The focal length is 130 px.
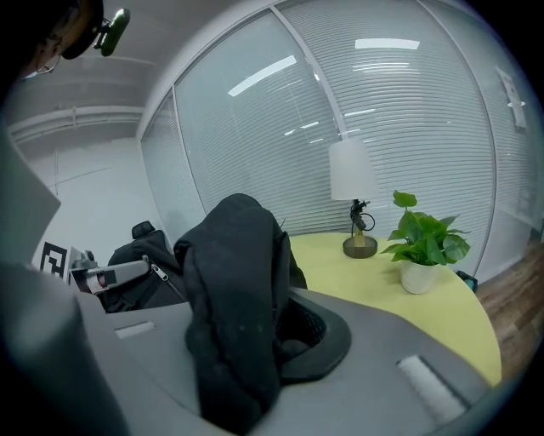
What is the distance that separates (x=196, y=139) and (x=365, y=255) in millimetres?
1274

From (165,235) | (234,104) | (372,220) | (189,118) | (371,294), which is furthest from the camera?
(165,235)

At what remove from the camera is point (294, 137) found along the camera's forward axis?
0.595 m

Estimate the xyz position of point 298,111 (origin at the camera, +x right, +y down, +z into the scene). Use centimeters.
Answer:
(13.4, -54.6, 53.7)

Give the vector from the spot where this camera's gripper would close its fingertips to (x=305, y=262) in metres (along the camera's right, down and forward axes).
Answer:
(0.140, 0.125, 0.385)

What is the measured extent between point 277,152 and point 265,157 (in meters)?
0.076

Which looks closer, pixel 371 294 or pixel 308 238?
pixel 371 294

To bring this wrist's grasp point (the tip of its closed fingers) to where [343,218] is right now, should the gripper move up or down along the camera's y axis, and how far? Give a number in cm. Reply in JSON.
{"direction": "up", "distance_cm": 5.2}

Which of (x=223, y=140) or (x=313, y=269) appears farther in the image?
(x=223, y=140)

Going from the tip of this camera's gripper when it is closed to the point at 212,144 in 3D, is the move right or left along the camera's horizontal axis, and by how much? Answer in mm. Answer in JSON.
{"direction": "left", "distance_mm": 424}

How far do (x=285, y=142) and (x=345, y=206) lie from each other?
1.503ft

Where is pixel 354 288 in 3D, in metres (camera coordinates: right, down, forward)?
(0.227, 0.195, 0.296)

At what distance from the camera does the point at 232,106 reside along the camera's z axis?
2.118 feet

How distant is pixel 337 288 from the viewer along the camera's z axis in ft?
1.050

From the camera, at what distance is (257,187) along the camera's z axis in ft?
2.529

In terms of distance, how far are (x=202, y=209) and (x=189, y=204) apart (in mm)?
211

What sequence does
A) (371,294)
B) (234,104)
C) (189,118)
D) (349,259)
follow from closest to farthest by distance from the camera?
(371,294), (349,259), (234,104), (189,118)

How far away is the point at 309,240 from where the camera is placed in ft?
2.157

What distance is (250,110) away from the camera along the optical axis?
0.621 metres

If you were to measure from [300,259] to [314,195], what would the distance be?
0.339 meters

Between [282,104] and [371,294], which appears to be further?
[282,104]

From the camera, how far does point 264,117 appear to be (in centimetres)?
61.0

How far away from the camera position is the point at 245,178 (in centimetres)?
78.2

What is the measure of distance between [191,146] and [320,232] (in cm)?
116.2

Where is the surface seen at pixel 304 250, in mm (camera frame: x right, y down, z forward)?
(151, 152, 580)

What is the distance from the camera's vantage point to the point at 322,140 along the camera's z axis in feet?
1.799

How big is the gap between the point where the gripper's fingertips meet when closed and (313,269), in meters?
0.388
